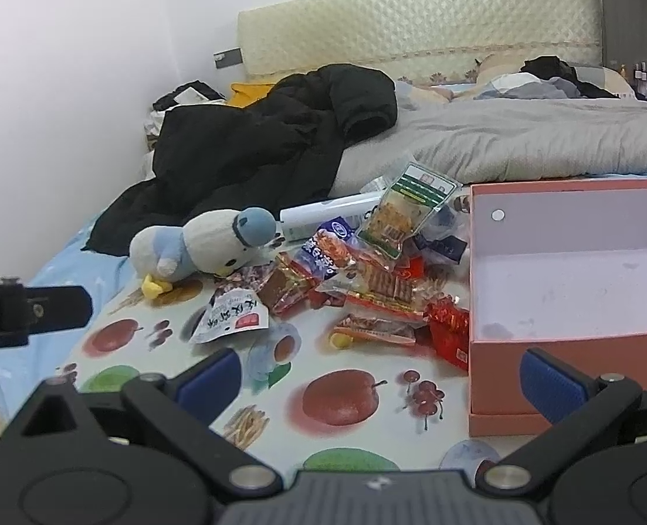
the spot at pixel x=383, y=61 further from lens than the spot at pixel x=449, y=94
(yes/no)
Answer:
Yes.
By how much does the camera's distance to the spot at pixel x=19, y=126 exceed its distance to the spot at pixel x=305, y=133? Tell me briefly.
Answer:
26 cm farther.
The spot at pixel x=438, y=24 further away than the spot at pixel x=163, y=355? (yes/no)
Answer:
Yes.
the depth at the spot at pixel x=258, y=278? Tell me briefly.
Answer:
Maybe 67 cm.
Based on this photo, what's the distance between the spot at pixel x=163, y=355 and the spot at pixel x=449, y=94? Tell me briefly.
Answer:
They're about 133 cm apart.
